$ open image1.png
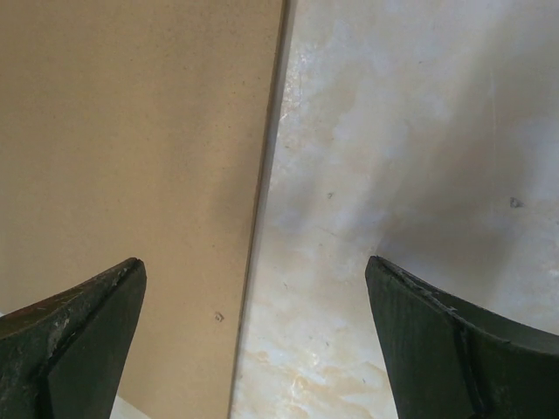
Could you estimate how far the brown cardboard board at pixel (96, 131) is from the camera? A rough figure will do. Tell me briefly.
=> I'd say 8 inches.
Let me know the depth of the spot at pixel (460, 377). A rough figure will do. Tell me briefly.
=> It's 3 inches away.
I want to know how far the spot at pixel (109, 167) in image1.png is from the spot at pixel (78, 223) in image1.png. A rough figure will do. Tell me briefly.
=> The distance is about 2 inches.
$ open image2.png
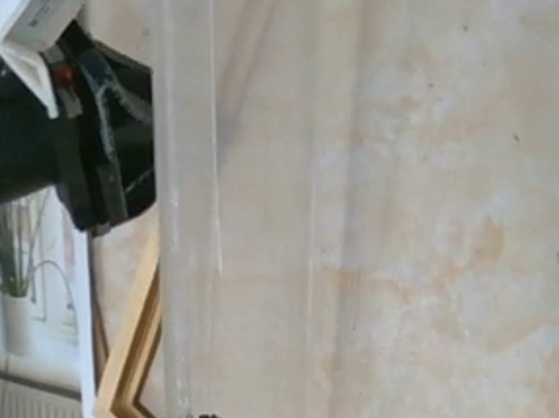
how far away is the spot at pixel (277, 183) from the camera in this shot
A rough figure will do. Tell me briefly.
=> Somewhere near 18 inches.
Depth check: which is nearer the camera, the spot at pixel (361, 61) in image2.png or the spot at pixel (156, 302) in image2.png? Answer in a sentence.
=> The spot at pixel (361, 61) in image2.png is the nearer one.
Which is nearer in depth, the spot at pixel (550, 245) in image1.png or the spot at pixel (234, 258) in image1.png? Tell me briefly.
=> Should be the spot at pixel (550, 245) in image1.png.
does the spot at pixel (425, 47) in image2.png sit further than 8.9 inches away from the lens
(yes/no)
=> yes
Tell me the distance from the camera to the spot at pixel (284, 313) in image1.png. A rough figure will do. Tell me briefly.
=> Approximately 7 inches.
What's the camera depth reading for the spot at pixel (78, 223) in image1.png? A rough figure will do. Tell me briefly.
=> 9 inches or so.
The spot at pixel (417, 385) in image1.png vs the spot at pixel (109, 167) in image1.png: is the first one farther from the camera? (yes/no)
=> no
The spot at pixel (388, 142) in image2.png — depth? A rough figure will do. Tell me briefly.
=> I'd estimate 16 inches.
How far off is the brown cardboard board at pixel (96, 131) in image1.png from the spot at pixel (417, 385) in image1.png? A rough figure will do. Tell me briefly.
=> Approximately 8 inches.
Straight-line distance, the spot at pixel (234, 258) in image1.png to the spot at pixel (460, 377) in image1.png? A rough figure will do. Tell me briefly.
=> Around 5 inches, point to point.
